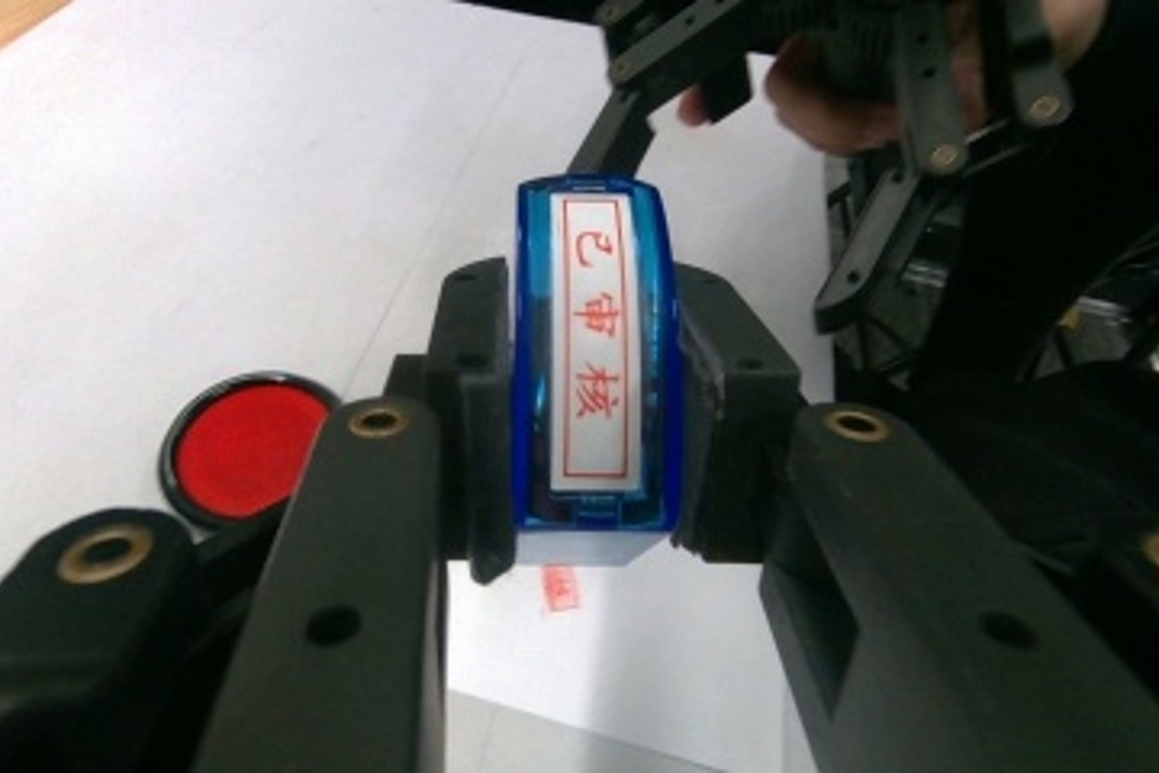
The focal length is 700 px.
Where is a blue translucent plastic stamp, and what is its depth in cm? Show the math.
Location: (593, 346)
Opposite edges: (597, 178), (597, 562)
Size in pixels = 562 − 178 = 384 px
Actual size ≈ 5.9 cm
Distance = focal length × actual size ÷ size in pixels = 700 × 5.9 ÷ 384 = 10.8 cm
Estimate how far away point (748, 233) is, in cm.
36.3
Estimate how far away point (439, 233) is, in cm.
34.6
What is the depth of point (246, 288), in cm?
31.5
